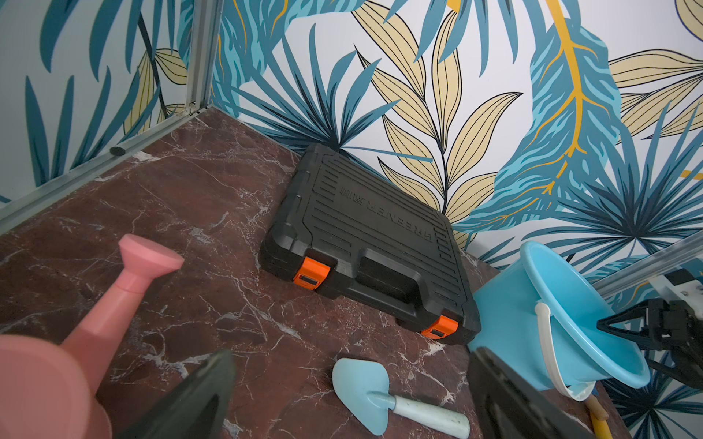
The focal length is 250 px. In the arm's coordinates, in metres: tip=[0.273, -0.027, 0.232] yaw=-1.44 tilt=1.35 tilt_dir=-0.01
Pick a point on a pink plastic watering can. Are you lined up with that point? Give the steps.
Pink plastic watering can: at (95, 330)
Where the gripper would land if lowered vertically: below the image
Gap right in the image ≈ -0.114 m
Gap up in the image ≈ 0.038 m
Image right, in the arm's axes = (cos(yaw), sin(yaw)) = (cos(-1.44), sin(-1.44)) = (0.130, -0.991)
Image up, in the arm's axes = (-sin(yaw), cos(yaw)) = (0.991, 0.130)
Move = gap right × image right + gap up × image up = -0.114 × (0.130, -0.991) + 0.038 × (0.991, 0.130) = (0.023, 0.118) m
New position = tip + move = (0.273, -0.027) + (0.023, 0.118) = (0.296, 0.091) m
Distance to move = √(0.023² + 0.118²) = 0.120 m
Lined up (within 0.02 m)? 0.120 ≥ 0.02, so no
